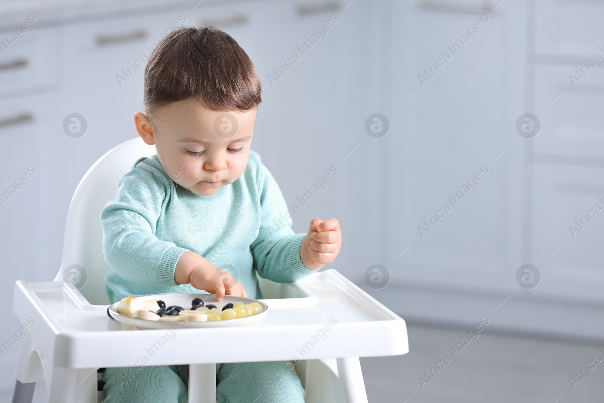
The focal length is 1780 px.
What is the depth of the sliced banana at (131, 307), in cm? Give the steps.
Edges: (116, 307), (146, 307)
Real size ≈ 3.9 cm
Size in pixels = 146 - 116 = 30 px
Depth = focal length × real size / size in pixels = 1780 × 3.9 / 30 = 231.4 cm
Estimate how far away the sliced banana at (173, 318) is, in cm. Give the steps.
Edges: (159, 318), (184, 318)
Real size ≈ 3.2 cm
Size in pixels = 184 - 159 = 25 px
Depth = focal length × real size / size in pixels = 1780 × 3.2 / 25 = 227.8 cm
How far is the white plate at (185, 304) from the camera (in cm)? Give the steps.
Edges: (108, 311), (265, 311)
Real size ≈ 20.9 cm
Size in pixels = 265 - 108 = 157 px
Depth = focal length × real size / size in pixels = 1780 × 20.9 / 157 = 237.0 cm
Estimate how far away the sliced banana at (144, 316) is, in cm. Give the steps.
Edges: (134, 313), (160, 317)
Real size ≈ 3.5 cm
Size in pixels = √((160 - 134)² + (317 - 313)²) = 26 px
Depth = focal length × real size / size in pixels = 1780 × 3.5 / 26 = 239.6 cm
